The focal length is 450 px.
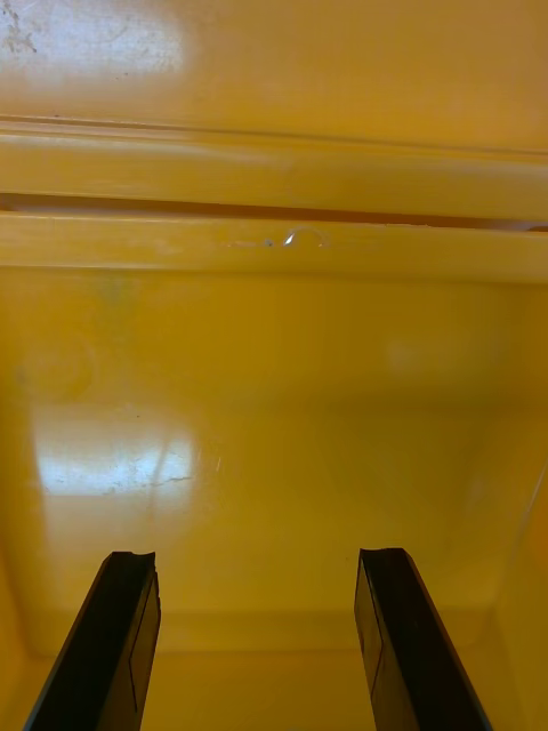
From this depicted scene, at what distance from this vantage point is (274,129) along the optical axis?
17.0 centimetres

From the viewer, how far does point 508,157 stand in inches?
6.88

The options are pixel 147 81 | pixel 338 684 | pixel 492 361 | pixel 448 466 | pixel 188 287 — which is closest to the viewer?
pixel 147 81

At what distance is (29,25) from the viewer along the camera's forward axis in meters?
0.154

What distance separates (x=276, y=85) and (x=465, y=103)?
7.2 cm

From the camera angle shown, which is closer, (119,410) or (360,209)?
(360,209)

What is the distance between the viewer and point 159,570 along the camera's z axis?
0.846 ft

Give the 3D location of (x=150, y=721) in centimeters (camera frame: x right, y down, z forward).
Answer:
(-6.7, 21.8, 26.4)

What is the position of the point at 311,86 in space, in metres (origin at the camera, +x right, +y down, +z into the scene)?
(0.018, -0.099, 0.164)

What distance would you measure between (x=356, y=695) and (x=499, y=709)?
87 millimetres

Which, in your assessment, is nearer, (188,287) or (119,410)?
(188,287)

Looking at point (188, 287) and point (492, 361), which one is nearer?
point (188, 287)

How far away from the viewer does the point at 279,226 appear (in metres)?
0.121

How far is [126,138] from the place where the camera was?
0.113m

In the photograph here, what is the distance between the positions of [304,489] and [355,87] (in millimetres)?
188

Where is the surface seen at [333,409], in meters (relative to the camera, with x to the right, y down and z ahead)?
(0.035, 0.027, 0.222)

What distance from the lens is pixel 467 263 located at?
12.8 centimetres

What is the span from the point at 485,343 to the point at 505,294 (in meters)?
0.024

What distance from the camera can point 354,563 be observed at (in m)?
0.266

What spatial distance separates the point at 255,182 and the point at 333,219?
0.077 feet

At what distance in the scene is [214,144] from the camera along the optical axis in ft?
0.376

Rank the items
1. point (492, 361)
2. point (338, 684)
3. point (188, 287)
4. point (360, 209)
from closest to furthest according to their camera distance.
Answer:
point (360, 209) < point (188, 287) < point (492, 361) < point (338, 684)

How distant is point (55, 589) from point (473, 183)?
300mm
